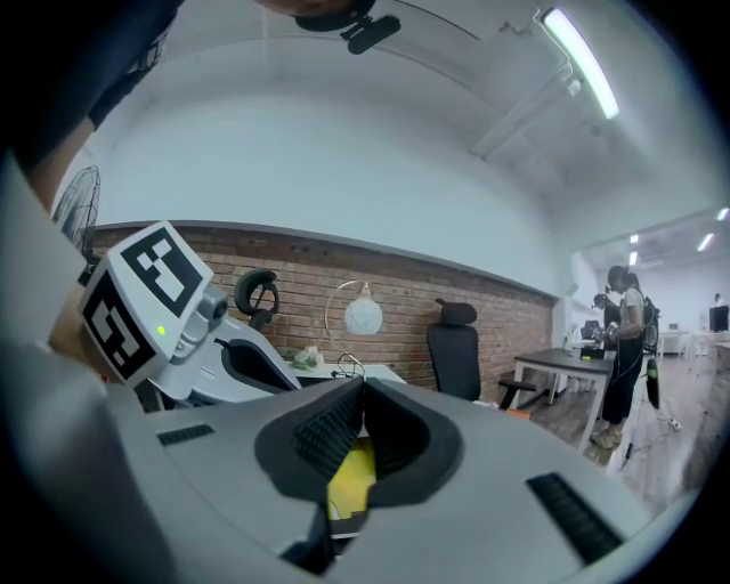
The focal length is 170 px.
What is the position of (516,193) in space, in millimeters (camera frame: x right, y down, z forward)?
(1789, -1194, 1504)

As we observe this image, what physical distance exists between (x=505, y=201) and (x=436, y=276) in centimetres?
130.9

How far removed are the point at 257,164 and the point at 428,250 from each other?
117.9 centimetres

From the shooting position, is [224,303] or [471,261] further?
[471,261]

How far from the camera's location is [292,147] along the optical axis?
0.853 m

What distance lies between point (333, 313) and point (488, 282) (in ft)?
4.342

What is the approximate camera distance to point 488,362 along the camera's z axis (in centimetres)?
126.1

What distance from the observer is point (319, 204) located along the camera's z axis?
2.843 feet

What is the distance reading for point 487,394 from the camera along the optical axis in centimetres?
124.1

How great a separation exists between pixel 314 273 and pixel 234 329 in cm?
83.8

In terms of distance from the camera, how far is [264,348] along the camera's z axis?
156 millimetres

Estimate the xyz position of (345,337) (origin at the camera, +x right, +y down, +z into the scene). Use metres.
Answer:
(-0.124, 0.254, 0.963)

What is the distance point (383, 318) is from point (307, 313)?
0.449 metres

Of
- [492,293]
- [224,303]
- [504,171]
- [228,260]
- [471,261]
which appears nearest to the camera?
[224,303]

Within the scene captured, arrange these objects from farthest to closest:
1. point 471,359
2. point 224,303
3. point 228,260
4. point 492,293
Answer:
point 492,293 > point 471,359 > point 228,260 > point 224,303

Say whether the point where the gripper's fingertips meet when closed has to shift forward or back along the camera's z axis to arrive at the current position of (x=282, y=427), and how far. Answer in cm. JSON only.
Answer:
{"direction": "back", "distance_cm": 4.8}

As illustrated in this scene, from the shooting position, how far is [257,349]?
0.149 metres

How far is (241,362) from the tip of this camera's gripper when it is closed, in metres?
0.127

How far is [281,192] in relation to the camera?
81.5cm

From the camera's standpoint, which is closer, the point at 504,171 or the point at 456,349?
the point at 456,349

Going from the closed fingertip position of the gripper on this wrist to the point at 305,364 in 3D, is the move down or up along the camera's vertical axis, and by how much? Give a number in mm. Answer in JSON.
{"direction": "down", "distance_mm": 293}

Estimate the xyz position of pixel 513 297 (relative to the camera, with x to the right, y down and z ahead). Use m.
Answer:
(1.481, 0.043, 1.427)

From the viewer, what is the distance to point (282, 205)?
2.661 ft

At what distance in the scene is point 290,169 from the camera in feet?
2.750

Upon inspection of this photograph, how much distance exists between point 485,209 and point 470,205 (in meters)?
0.205

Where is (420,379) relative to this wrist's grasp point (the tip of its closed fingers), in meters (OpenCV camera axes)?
(0.370, 0.533, 0.962)

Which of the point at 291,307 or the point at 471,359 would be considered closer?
the point at 291,307
